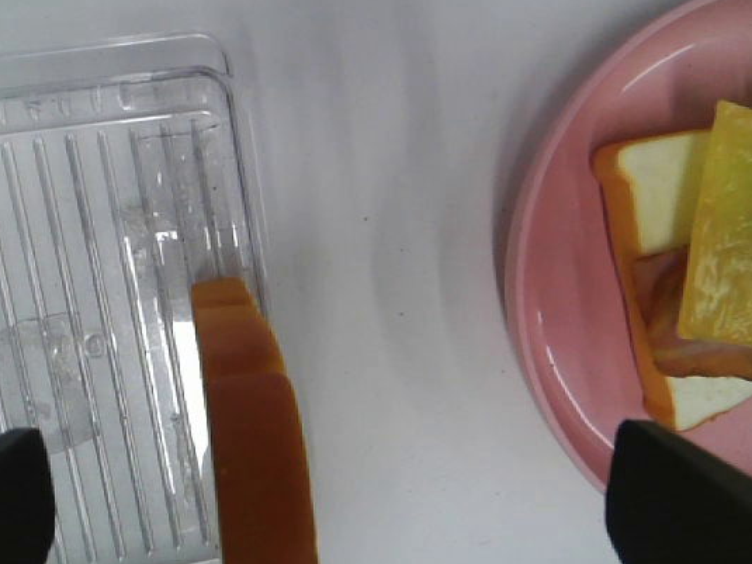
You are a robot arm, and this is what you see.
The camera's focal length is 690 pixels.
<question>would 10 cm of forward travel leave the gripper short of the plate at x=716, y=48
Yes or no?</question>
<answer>yes</answer>
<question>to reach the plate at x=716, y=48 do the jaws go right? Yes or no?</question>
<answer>yes</answer>
